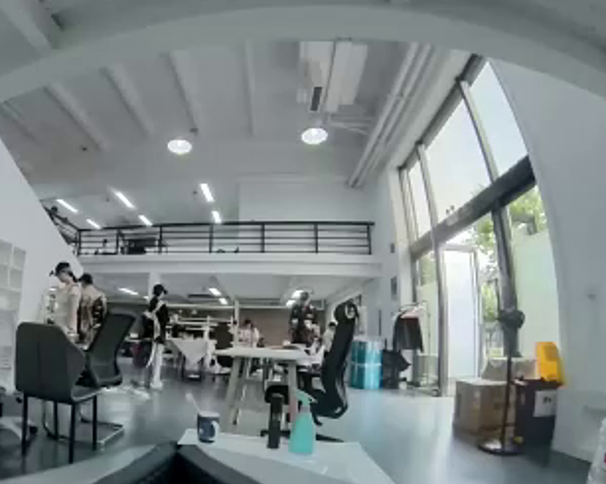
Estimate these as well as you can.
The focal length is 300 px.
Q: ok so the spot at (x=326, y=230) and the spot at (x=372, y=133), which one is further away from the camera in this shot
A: The spot at (x=326, y=230)
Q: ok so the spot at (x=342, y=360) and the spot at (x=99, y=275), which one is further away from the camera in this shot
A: The spot at (x=99, y=275)
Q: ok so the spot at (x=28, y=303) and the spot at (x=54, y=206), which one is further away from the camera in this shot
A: The spot at (x=54, y=206)
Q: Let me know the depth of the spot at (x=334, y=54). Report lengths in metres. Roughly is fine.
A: 4.8 metres
